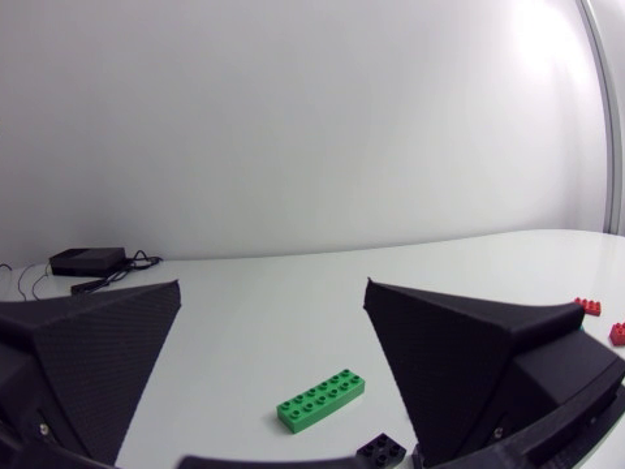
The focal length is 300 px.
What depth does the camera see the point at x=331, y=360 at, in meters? 0.366
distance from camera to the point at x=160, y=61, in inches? 25.3
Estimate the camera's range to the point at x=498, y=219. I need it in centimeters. 84.1
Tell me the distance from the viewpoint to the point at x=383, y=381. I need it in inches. 12.4
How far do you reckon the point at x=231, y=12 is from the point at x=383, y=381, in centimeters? 88.9
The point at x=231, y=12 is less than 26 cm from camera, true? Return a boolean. false
